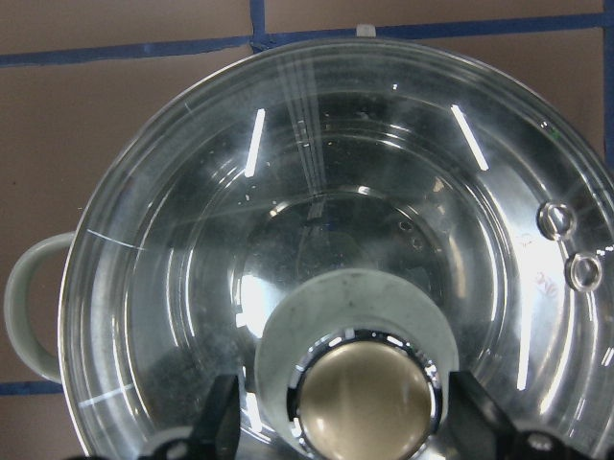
Looking through the camera, the surface at (206, 47) is about 30.5 centimeters away.
Looking through the camera, the surface at (550, 272) is about 20.7 centimeters away.
Measured from the camera, the surface at (127, 160) is 17.7 centimeters away.
